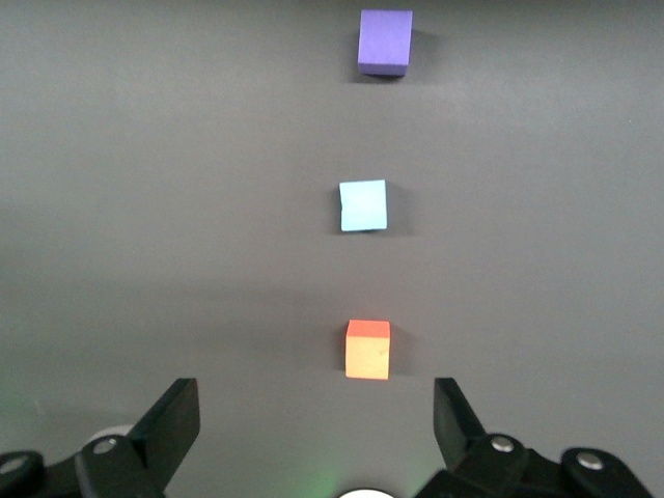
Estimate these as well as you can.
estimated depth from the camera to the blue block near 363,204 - 52.3cm.
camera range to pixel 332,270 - 60.2cm.
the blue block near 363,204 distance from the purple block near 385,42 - 19.8cm.
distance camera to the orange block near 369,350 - 55.8cm.
